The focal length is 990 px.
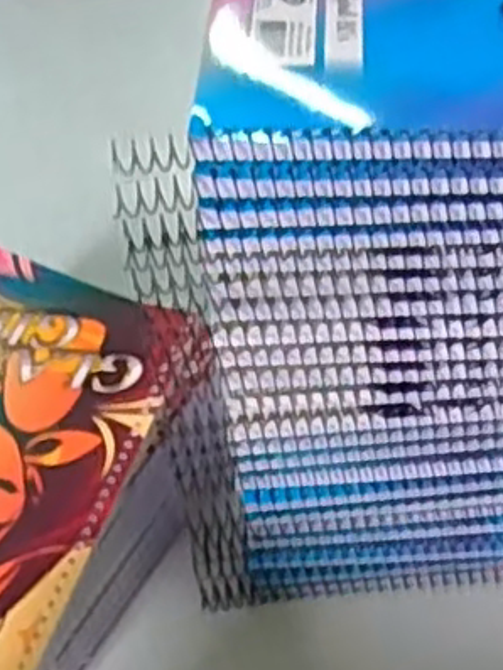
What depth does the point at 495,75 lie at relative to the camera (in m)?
0.332

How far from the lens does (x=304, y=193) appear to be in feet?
1.075

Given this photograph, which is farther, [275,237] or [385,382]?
[385,382]

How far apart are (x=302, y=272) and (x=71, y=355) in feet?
0.560

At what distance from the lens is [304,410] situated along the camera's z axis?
39.8 cm

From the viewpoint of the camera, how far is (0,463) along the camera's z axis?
0.445 m

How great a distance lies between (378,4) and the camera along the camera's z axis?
1.198ft

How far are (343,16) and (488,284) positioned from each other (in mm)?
112

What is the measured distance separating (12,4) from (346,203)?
63.1cm

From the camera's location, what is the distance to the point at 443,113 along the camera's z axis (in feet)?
1.050

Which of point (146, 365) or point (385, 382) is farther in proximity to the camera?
point (146, 365)

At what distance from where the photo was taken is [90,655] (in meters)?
0.468

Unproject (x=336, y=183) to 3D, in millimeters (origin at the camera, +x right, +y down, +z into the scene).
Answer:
(28, -50, 326)

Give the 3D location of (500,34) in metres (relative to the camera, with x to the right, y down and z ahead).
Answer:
(0.089, -0.108, 0.347)

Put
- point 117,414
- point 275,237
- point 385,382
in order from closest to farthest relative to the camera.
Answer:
point 275,237
point 385,382
point 117,414

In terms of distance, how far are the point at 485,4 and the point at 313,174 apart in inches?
4.05

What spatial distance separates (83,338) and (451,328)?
197 millimetres

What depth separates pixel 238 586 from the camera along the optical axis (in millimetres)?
476

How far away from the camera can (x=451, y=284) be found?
0.354 metres

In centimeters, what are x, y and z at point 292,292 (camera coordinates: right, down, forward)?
(1.5, -1.5, 35.9)

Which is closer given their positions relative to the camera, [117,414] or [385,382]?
[385,382]

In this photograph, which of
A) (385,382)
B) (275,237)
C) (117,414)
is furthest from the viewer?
(117,414)

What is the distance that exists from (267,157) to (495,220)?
0.081 m
